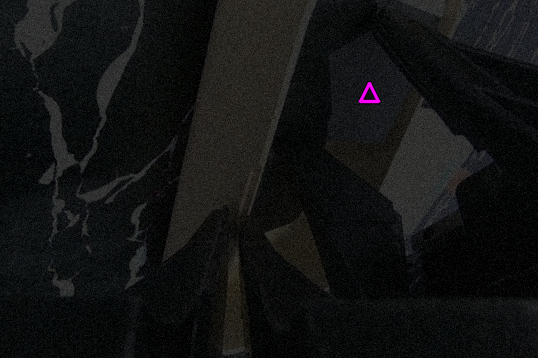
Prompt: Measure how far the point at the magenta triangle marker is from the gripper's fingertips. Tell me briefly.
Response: roughly 78mm

